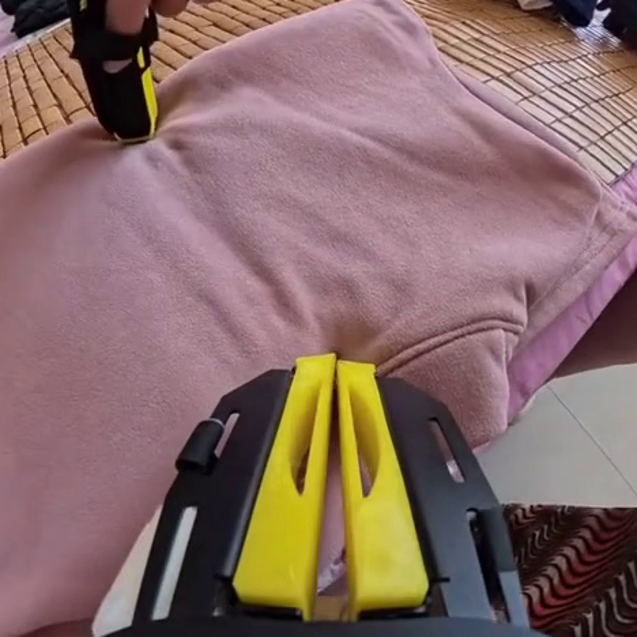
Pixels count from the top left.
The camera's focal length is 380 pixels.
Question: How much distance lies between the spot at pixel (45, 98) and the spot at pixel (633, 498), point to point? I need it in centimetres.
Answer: about 121 cm

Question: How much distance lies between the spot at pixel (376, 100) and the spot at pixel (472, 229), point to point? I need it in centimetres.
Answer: about 11 cm

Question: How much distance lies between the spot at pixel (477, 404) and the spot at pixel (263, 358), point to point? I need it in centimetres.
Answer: about 9 cm

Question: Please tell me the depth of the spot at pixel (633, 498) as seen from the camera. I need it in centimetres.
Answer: about 60 cm

